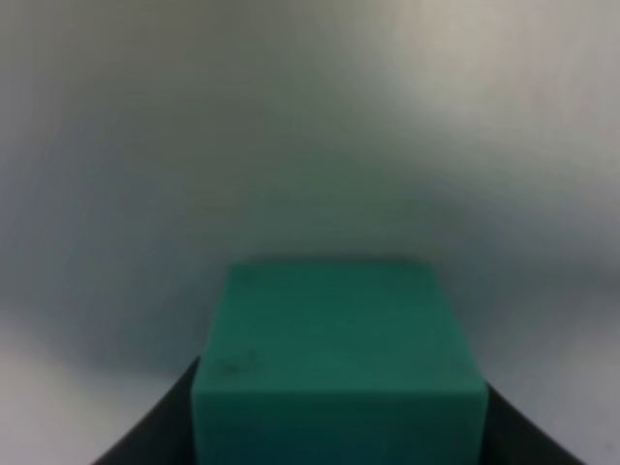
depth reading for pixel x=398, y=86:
99 mm
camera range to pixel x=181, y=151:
104 mm
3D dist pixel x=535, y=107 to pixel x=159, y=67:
63 mm
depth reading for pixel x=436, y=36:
96 mm
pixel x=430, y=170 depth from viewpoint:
105 mm
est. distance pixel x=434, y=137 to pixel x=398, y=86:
11 mm
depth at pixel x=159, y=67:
98 mm
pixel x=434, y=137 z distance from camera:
103 mm
